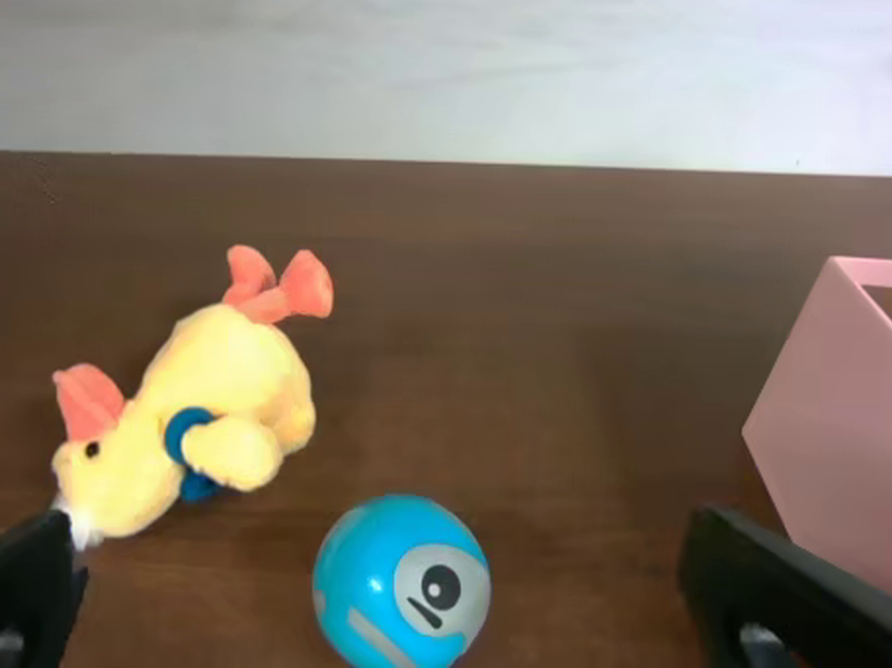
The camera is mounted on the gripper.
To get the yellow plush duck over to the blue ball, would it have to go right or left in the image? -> right
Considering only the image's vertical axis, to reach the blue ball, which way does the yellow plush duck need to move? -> down
